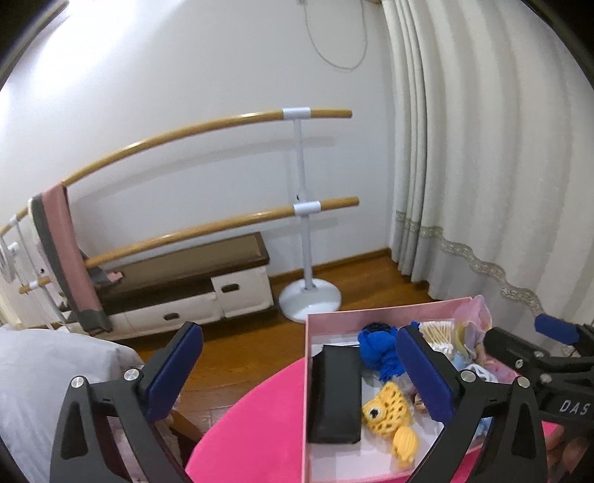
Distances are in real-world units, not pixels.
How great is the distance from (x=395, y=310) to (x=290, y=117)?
31.11 inches

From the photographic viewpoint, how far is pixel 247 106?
0.908 metres

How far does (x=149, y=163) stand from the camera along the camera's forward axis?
887mm

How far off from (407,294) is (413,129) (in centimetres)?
103.4

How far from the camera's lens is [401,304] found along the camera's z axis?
1377mm

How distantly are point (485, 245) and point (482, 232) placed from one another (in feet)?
0.190

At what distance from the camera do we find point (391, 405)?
0.671 ft

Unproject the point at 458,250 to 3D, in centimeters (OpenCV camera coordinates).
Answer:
(83.5, -4.5, 98.6)

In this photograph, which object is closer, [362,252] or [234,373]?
[234,373]

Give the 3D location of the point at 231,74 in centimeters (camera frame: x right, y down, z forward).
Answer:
(-30.9, -86.9, 79.3)

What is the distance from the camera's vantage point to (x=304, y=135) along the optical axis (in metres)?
1.072

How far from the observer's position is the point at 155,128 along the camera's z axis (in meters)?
0.808

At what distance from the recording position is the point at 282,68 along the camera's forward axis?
2.779ft

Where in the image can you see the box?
(307, 371)

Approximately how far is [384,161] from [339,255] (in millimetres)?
690

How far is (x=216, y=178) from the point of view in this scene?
1.046m

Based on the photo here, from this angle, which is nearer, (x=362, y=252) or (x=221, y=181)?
(x=221, y=181)
